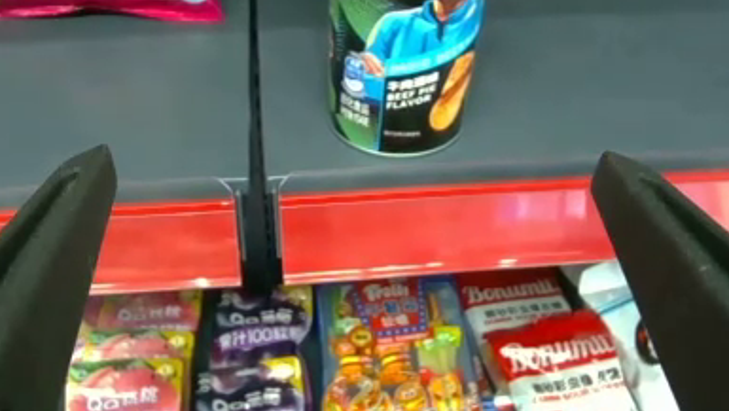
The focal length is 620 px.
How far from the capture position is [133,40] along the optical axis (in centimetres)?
35.1

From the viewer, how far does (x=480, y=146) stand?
0.290 meters

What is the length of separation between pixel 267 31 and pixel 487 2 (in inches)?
5.67

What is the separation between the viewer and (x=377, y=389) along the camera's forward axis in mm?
610

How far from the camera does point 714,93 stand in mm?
337

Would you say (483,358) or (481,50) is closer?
(481,50)

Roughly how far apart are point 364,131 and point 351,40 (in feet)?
0.138

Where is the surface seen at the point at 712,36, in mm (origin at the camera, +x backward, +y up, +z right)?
(-382, 100, 205)

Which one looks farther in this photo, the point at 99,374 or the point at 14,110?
the point at 99,374

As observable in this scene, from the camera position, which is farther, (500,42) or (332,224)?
(500,42)

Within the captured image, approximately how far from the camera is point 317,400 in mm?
612

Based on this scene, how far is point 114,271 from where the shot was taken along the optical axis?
25.7 cm

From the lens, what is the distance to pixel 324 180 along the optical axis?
266mm

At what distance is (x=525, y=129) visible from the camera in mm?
304

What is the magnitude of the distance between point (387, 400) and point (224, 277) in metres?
0.382

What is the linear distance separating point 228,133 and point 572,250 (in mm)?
168

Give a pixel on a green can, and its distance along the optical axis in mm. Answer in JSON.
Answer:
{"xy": [417, 0], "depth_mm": 230}

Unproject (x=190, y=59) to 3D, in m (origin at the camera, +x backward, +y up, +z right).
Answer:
(-0.338, 0.081, -0.098)
